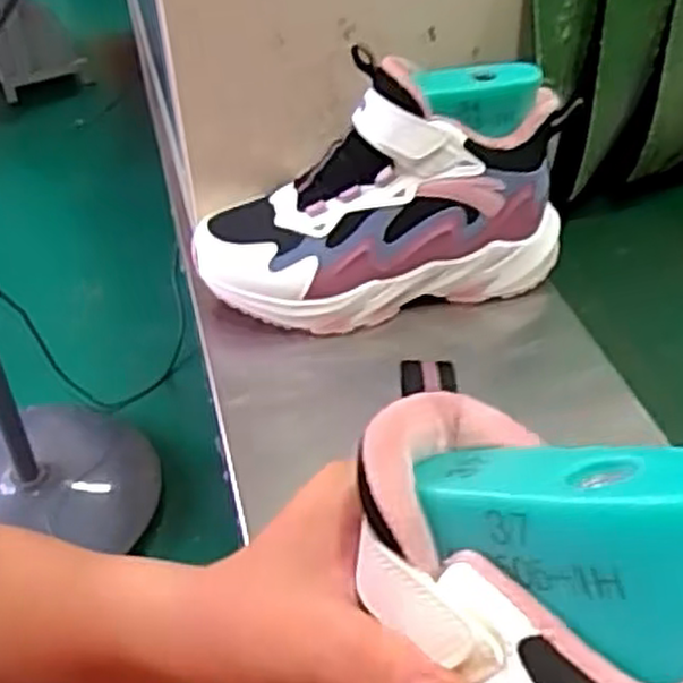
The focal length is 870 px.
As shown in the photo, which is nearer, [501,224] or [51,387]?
[501,224]

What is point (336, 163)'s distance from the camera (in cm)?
54.5

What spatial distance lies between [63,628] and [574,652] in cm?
20.6

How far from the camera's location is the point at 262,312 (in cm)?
55.1

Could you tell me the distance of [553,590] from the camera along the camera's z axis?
199mm

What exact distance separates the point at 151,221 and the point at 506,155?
156.2 cm

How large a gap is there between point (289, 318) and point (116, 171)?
1639 millimetres

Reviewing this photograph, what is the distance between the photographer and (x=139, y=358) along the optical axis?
6.019 ft

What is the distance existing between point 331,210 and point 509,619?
0.372 metres

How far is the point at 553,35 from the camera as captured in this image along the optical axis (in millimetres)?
572

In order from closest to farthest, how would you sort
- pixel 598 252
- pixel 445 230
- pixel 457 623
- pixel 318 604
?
pixel 457 623 < pixel 318 604 < pixel 445 230 < pixel 598 252

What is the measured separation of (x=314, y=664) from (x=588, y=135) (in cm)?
48.6

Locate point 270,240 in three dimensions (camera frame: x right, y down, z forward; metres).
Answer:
(-0.046, -0.063, 0.546)

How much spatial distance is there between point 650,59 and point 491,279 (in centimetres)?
18.8

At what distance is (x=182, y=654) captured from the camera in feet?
0.929

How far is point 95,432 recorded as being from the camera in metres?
1.561

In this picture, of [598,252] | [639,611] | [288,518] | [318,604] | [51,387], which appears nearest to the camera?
[639,611]

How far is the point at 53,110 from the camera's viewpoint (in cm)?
232.9

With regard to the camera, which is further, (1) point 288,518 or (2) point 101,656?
(2) point 101,656

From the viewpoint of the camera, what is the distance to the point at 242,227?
1.834 feet

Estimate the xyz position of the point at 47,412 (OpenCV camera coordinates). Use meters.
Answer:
(-0.538, 0.130, 1.537)

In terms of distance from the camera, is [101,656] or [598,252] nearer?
[101,656]

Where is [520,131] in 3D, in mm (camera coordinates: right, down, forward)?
(105, -125, 533)
